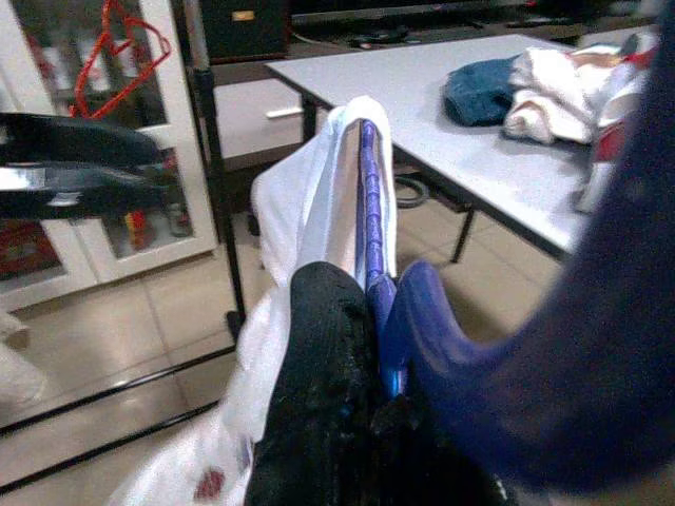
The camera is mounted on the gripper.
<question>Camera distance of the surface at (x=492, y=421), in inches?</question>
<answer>About 2.5 in</answer>
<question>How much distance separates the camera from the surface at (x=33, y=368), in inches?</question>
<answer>About 42.3 in</answer>
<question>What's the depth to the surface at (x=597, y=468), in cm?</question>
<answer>About 6.0 cm</answer>
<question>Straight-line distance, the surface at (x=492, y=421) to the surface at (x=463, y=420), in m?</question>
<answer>About 0.004 m</answer>
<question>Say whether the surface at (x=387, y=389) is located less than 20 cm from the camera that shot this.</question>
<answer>Yes</answer>
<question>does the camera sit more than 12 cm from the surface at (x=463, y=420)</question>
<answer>No</answer>
